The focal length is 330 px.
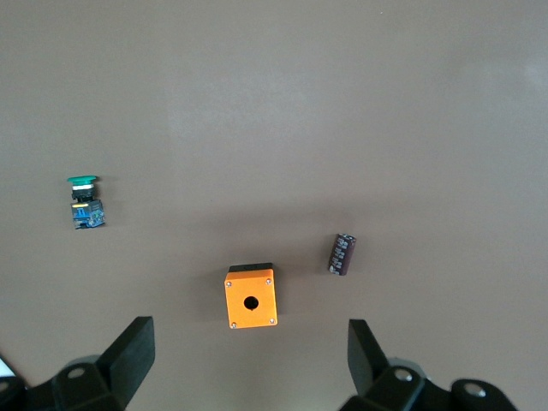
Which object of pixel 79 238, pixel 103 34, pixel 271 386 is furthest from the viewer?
pixel 271 386

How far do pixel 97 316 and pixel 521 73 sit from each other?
2.571ft

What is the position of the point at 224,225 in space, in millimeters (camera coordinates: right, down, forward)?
(-82, 30, 533)

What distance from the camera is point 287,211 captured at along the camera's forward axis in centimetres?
53.1

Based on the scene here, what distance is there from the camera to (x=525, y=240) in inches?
21.57

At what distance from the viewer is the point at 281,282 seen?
552 mm

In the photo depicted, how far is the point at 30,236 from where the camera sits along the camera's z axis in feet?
1.737

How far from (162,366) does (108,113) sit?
431 millimetres

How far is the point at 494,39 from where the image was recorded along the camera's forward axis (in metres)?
0.491

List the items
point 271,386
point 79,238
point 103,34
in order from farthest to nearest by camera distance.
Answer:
point 271,386
point 79,238
point 103,34

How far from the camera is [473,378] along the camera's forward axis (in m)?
0.593

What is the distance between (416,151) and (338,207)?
149 millimetres

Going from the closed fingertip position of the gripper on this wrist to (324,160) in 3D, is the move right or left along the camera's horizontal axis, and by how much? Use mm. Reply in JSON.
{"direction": "right", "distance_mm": 87}

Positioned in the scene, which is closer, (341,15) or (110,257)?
(341,15)

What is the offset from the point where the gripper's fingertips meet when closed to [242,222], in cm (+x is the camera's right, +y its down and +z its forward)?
(-4.3, -3.5, 36.9)

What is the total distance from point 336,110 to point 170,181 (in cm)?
28.0

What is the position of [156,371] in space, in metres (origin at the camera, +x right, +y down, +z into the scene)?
(-0.210, 0.288, 0.577)

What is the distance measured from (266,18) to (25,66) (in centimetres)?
36.3

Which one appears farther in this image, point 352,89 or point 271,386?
point 271,386

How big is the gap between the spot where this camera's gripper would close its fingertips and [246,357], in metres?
0.461

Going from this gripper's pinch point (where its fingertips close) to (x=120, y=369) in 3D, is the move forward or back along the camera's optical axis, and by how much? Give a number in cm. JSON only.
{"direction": "back", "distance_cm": 4.7}

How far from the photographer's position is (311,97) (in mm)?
500

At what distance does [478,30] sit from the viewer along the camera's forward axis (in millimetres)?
488

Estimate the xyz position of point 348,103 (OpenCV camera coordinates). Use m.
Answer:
(0.109, -0.158, 0.503)

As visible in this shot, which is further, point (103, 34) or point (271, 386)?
point (271, 386)

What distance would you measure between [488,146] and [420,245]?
0.188m

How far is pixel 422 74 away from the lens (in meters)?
0.498
